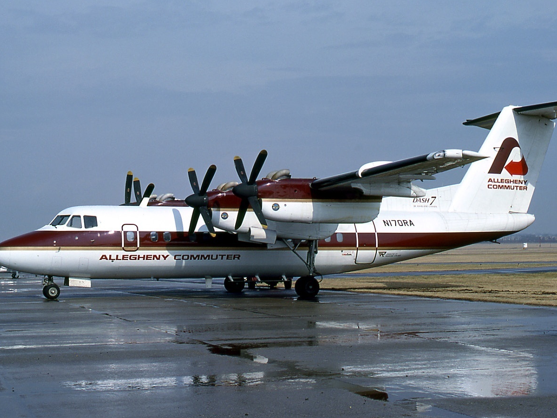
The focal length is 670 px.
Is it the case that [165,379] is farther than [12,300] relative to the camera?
No

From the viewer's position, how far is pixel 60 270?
22862 millimetres

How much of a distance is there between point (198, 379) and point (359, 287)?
66.9 feet

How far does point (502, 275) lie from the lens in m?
34.6

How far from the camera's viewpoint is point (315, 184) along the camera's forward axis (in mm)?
22211

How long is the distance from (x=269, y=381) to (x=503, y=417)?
314cm

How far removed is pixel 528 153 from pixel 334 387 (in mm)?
20338

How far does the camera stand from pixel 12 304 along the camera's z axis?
21.6m

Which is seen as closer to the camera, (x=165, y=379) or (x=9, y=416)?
(x=9, y=416)

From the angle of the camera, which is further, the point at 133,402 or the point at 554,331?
the point at 554,331

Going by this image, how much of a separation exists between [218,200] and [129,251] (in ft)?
12.2

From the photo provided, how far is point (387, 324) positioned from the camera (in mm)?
14734

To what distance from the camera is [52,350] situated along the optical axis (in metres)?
11.6

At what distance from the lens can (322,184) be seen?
22095 mm

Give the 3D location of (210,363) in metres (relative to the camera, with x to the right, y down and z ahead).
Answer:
(-1.03, 2.35, 10.16)

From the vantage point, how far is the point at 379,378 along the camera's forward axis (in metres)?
8.83

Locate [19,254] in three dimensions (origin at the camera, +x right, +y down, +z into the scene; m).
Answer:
(-8.55, 1.52, 22.28)

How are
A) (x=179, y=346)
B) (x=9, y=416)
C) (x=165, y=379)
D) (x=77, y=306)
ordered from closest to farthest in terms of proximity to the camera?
(x=9, y=416)
(x=165, y=379)
(x=179, y=346)
(x=77, y=306)

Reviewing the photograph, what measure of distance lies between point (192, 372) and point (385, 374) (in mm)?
2712

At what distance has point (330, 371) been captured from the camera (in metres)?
9.40

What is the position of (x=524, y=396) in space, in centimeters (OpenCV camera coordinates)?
(287, 219, 766)

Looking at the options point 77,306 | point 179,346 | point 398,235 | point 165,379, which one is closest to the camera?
point 165,379

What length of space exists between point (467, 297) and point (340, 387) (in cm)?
1469
